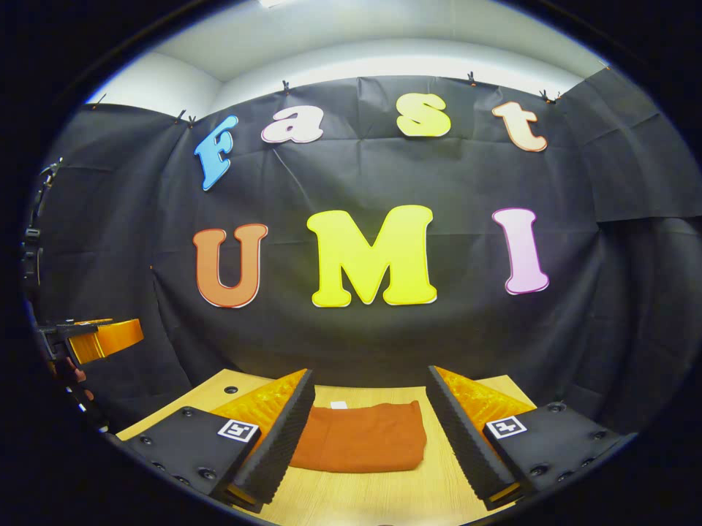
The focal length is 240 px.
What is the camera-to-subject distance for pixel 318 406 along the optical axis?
592mm

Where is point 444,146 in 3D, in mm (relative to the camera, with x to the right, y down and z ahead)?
(301, -446, 652)

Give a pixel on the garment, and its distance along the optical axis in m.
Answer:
[363,438], 0.424 m

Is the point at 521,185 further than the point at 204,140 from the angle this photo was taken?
No

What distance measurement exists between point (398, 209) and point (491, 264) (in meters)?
0.337

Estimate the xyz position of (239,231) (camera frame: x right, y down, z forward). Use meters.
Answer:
(-0.371, -0.118, 0.715)

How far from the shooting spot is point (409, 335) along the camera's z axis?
2.088 ft

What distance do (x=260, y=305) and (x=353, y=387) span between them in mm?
437

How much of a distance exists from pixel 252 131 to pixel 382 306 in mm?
849

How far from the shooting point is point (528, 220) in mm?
595

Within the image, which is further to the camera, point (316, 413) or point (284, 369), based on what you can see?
point (284, 369)

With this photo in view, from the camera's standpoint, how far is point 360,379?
681 millimetres

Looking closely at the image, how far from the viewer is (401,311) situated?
639 mm

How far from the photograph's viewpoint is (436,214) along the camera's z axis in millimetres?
641

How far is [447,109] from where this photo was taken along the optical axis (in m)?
0.644

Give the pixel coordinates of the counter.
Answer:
[368,496]

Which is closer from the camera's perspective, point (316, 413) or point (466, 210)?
point (316, 413)

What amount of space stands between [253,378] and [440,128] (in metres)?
1.251

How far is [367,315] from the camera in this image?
25.61 inches
